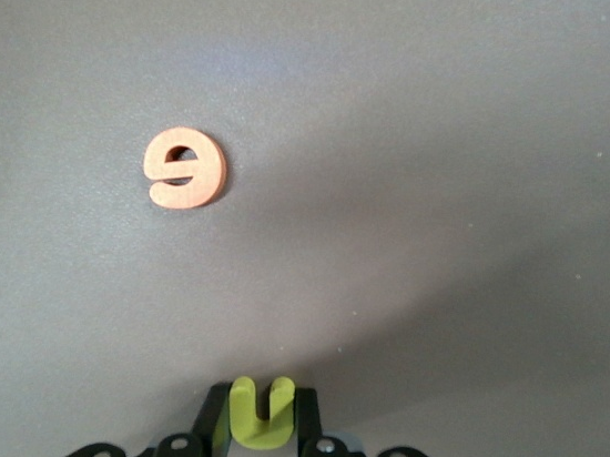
- the orange letter located at (184, 168) width across: 1.1 inches.
- lens-to-orange letter located at (184, 168) distance: 5.4 inches.
